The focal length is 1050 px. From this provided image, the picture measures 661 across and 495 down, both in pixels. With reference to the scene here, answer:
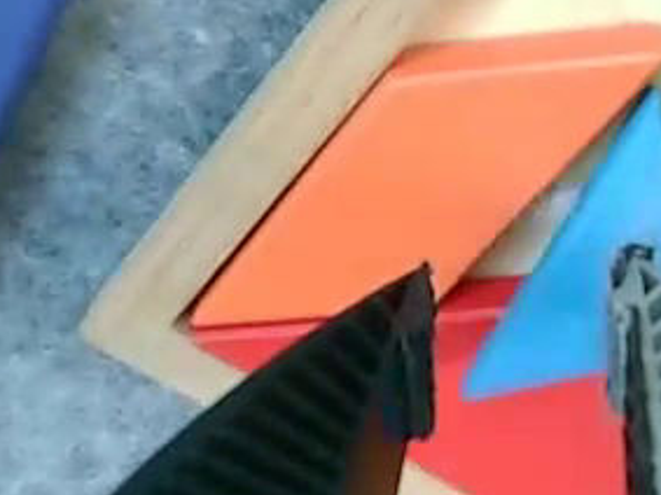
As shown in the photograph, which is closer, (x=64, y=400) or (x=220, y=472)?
(x=220, y=472)

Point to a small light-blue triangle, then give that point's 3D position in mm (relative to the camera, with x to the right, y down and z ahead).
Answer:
(601, 227), at (35, -2, 133)

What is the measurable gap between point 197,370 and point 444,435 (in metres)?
0.037

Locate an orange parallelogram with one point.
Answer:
(426,169)

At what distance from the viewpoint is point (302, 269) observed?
14.3cm

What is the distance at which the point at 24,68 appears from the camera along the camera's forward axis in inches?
5.23

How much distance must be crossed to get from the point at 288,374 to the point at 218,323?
4.2 cm

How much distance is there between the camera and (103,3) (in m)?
0.136

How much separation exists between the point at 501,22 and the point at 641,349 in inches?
1.74

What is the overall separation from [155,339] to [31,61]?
0.142 ft

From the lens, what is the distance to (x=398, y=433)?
0.392ft

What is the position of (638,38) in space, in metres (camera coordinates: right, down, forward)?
(0.037, -0.025, 0.121)

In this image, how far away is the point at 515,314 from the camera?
0.468 ft

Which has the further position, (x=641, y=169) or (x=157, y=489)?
(x=641, y=169)

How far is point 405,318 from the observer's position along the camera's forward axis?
0.120m

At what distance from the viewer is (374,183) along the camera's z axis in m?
0.134

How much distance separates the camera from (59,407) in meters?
0.178

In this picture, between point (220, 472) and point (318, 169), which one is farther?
point (318, 169)

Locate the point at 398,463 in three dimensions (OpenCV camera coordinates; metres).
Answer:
(0.008, 0.024, 0.121)
